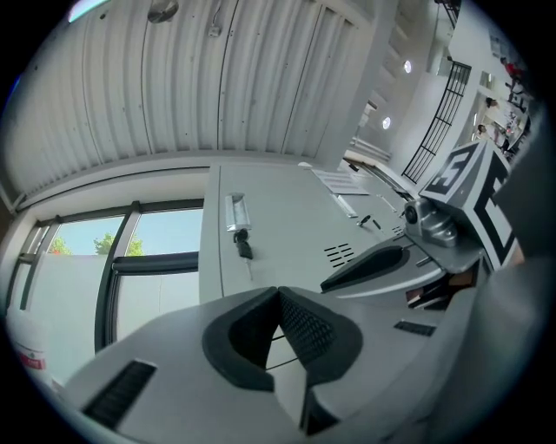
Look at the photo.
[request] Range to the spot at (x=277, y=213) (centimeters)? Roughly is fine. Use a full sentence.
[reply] Measured from the camera, the spot at (x=277, y=213) is 27 cm away.
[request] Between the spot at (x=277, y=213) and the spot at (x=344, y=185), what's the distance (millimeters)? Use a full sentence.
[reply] The estimated distance from the spot at (x=344, y=185) to the spot at (x=277, y=213) is 331 mm.
